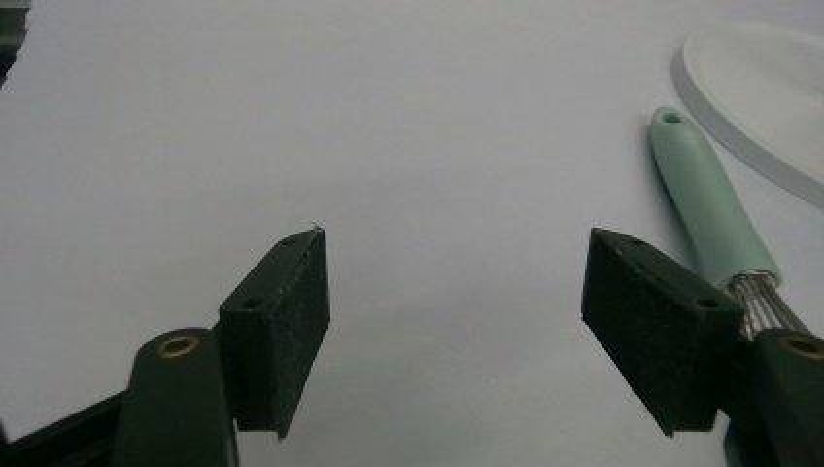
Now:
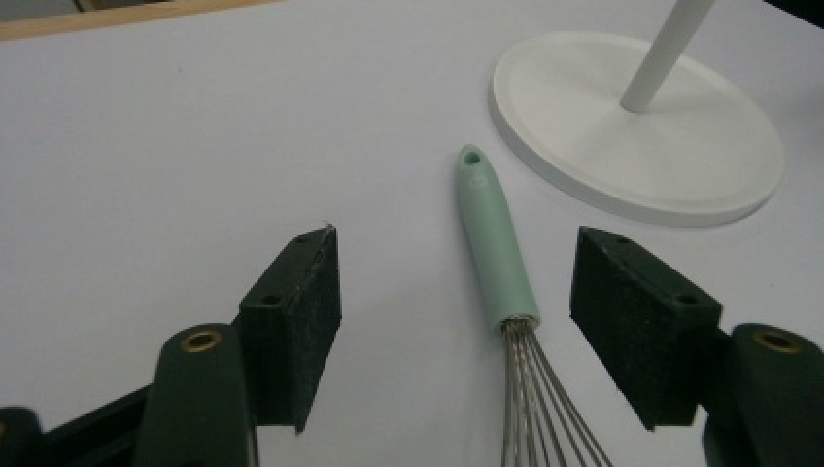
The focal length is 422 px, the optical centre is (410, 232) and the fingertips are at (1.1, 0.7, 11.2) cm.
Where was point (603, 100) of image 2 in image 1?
[806, 95]
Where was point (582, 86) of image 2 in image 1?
[779, 76]
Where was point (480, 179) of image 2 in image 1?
[692, 136]
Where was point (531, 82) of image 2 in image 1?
[723, 61]
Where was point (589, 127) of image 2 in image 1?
[792, 117]
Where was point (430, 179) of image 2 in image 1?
[618, 135]
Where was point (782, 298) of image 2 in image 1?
out of view
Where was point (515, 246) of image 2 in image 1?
[738, 205]
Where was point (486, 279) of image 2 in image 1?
[705, 231]
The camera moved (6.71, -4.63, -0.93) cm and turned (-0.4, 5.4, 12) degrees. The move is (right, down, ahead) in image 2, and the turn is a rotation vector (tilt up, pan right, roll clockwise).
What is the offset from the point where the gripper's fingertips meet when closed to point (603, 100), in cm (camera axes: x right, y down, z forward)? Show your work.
In image 1: (806, 95)
Lens distortion: small
Corrected for the turn = (806, 95) rotated by (0.4, -5.4, -12) degrees = (705, 32)
Shift in x = 705 - 603 = 102 px
Pixels from centre = 705 - 410 = 295 px
Depth = (focal length * move right - pixels from centre * move ahead) / shift = (422 * 6.71 - 295 * (-0.93)) / 102 = (2831.62 - (-274.35)) / 102 = 3105.97 / 102 = 30.5 cm
Right of the camera = (x - centre x) * depth / focal length = (603 - 410) * 30.5 / 422 = 13.9 cm
Down from the camera = (y - centre y) * depth / focal length = (100 - 232) * 30.5 / 422 = -9.5 cm
From the fingertips = (right, down, depth) - fingertips = (13.9, -9.5, 30.5) - (1.1, 0.7, 11.2) = (12.8, -10.2, 19.3) cm
If I closed now, would that point be between the fingertips? no
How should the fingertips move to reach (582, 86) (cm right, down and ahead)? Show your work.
In image 1: (779, 76)
Lens distortion: small
Corrected for the turn = (779, 76) rotated by (0.4, -5.4, -12) degrees = (678, 19)
Shift in x = 678 - 582 = 96 px
Pixels from centre = 678 - 410 = 268 px
Depth = (focal length * move right - pixels from centre * move ahead) / shift = (422 * 6.71 - 268 * (-0.93)) / 96 = (2831.62 - (-249.24)) / 96 = 3080.86 / 96 = 32.1 cm
Right of the camera = (x - centre x) * depth / focal length = (582 - 410) * 32.1 / 422 = 13.1 cm
Down from the camera = (y - centre y) * depth / focal length = (86 - 232) * 32.1 / 422 = -11.1 cm
From the fingertips = (right, down, depth) - fingertips = (13.1, -11.1, 32.1) - (1.1, 0.7, 11.2) = (12.0, -11.8, 20.9) cm
If I closed now, would that point be between the fingertips? no
